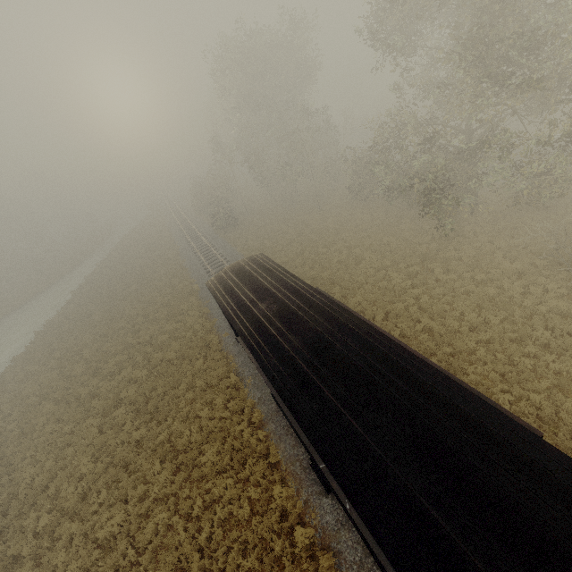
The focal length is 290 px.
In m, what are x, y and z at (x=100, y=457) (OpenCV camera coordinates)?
(-9.76, 9.01, 15.05)

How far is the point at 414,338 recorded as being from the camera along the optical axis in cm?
1467

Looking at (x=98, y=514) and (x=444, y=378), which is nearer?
(x=444, y=378)

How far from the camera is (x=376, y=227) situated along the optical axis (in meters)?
24.7

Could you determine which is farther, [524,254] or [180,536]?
[524,254]

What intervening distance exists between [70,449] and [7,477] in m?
3.60

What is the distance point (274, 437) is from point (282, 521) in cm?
284

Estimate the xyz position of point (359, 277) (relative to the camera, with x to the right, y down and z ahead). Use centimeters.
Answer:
(498, -57, 1933)

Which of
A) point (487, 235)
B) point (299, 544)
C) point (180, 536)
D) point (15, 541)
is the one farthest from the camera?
point (487, 235)

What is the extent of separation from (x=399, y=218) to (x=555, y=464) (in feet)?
73.1

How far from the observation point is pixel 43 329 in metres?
32.1

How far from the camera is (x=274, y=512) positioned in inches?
407

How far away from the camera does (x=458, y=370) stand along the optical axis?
12.1 metres

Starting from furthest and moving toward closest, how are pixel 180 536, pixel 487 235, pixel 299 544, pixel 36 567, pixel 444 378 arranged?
pixel 487 235 → pixel 36 567 → pixel 180 536 → pixel 299 544 → pixel 444 378

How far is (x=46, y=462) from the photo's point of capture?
15562 mm

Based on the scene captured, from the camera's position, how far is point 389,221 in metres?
25.4

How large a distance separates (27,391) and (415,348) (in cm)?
2726

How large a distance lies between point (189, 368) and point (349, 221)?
19279 mm

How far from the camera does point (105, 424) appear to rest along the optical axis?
16.8m

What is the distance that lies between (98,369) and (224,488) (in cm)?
1540

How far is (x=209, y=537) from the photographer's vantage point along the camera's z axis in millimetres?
10492
